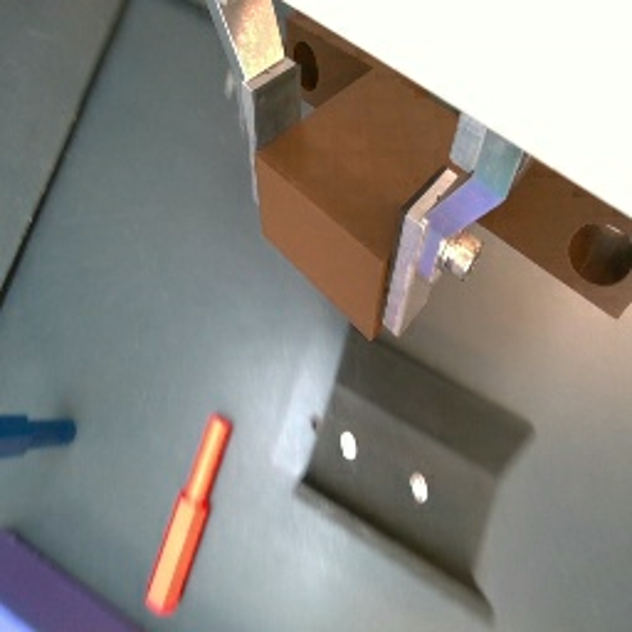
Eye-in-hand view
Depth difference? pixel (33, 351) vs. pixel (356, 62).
115 millimeters
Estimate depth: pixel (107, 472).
290 millimeters
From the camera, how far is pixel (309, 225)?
146 millimeters
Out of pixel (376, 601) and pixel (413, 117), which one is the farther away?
pixel (376, 601)
